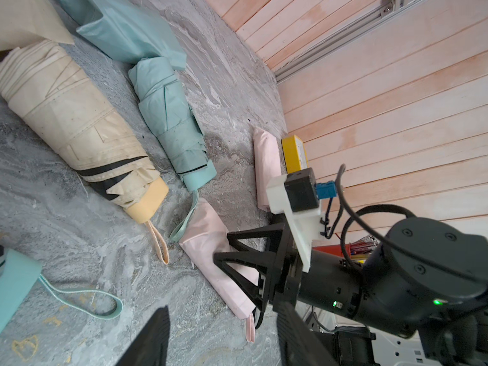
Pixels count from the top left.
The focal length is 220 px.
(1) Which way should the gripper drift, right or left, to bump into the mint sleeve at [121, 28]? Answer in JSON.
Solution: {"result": "left"}
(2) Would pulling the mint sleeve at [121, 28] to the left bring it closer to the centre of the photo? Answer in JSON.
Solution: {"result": "no"}
